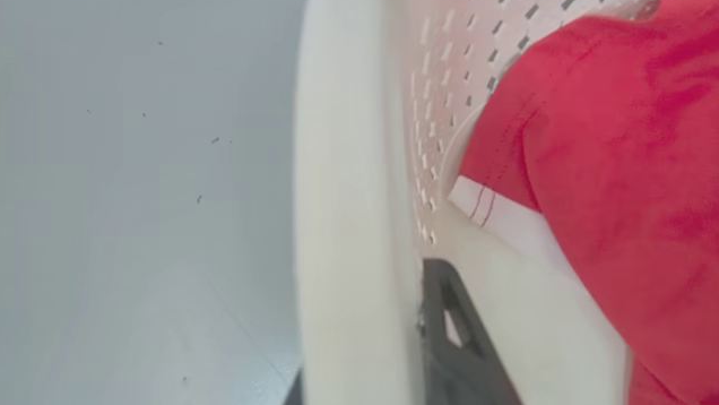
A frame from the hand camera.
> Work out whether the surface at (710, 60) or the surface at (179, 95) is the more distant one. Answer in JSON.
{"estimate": "surface at (179, 95)"}
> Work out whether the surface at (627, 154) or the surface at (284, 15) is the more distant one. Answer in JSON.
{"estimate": "surface at (284, 15)"}
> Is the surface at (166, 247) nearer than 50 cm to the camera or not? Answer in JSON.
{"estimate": true}
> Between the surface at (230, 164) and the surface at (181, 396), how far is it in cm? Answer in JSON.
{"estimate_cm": 9.2}
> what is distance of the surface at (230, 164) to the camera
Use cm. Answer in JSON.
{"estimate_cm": 22.8}
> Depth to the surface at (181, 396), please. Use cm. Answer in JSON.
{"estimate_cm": 22.2}
